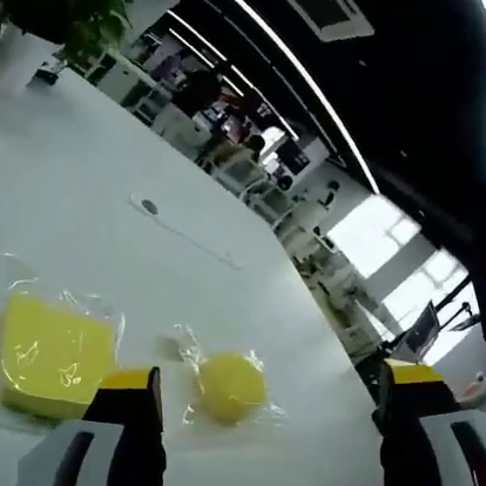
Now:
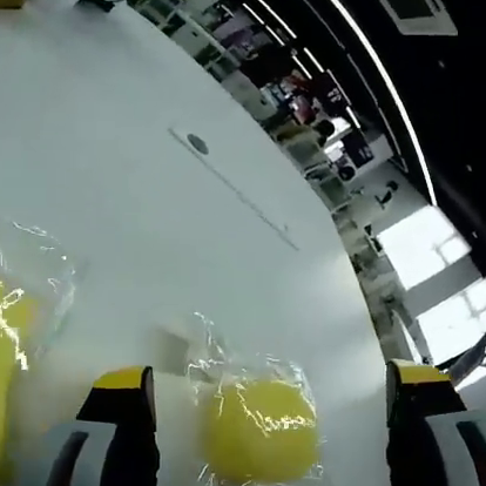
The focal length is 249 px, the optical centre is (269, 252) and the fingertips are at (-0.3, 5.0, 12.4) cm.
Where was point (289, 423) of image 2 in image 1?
[249, 378]
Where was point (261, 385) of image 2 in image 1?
[227, 356]
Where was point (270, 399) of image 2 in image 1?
[234, 364]
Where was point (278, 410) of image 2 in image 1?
[240, 370]
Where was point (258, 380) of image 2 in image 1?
[225, 354]
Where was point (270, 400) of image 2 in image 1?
[234, 365]
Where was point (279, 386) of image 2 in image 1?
[240, 357]
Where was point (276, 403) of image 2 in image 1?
[238, 366]
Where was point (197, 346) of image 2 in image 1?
[184, 343]
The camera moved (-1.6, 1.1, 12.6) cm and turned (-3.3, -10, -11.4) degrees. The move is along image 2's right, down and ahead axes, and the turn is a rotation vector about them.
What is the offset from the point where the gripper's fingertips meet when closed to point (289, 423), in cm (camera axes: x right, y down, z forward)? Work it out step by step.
In image 1: (249, 378)
Lens distortion: too large to triangulate
Depth by eye: about 13.0 cm
Right of the camera: about 1.2 cm
Down from the camera: about 10.8 cm
Offset = (right, down, depth) - fingertips = (1.2, 10.8, 13.0) - (-0.3, 5.0, 12.4) = (1.5, 5.8, 0.6) cm
Would the fingertips close on that exact spot? no
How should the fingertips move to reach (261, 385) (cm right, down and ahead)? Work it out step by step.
In image 1: (227, 356)
Lens distortion: large, but it mostly cancels out here
Corrected for the turn = (227, 356) rotated by (3.3, 10, 11.4) degrees = (254, 332)
Disparity in y = 332 - 385 = -53 px
Pixels from centre = 332 - 252 = 80 px
Depth = (focal length * move down - pixels from centre * move ahead) / disparity = (249 * 1.1 - 80 * 12.6) / (-53) = (273.9 - 1008) / (-53) = -734.1 / (-53) = 13.9 cm
Right of the camera: about -0.5 cm
Down from the camera: about 8.3 cm
Offset = (right, down, depth) - fingertips = (-0.5, 8.3, 13.9) - (-0.3, 5.0, 12.4) = (-0.2, 3.3, 1.5) cm
Would the fingertips close on that exact spot? no
